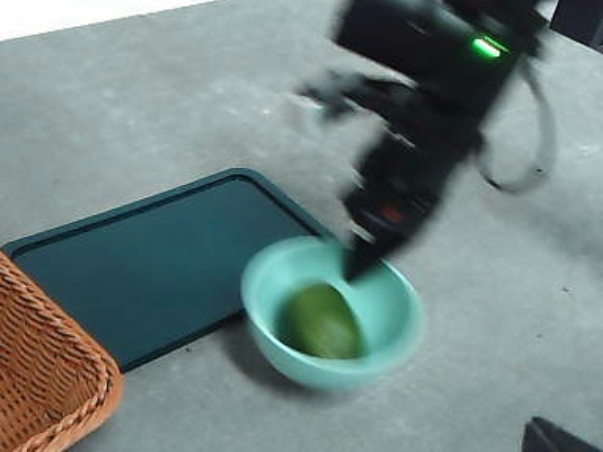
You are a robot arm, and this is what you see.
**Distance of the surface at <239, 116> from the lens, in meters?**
That's 0.794 meters.

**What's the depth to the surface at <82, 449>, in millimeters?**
Maybe 443 millimeters.

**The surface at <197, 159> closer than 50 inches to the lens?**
Yep

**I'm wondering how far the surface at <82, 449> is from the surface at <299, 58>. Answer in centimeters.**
I get 61.5 centimeters.

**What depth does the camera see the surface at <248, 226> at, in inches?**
25.4 inches or so.

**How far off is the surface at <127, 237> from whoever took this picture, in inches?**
The depth is 23.8 inches.

